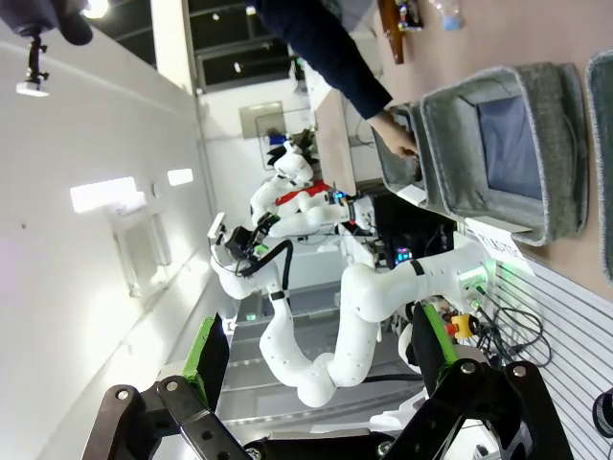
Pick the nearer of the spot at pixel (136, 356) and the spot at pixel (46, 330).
the spot at pixel (46, 330)
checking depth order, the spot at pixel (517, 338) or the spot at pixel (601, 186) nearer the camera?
the spot at pixel (601, 186)
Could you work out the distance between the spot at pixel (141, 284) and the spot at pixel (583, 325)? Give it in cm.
~290.8 cm
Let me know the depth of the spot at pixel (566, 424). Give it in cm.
~54.3 cm
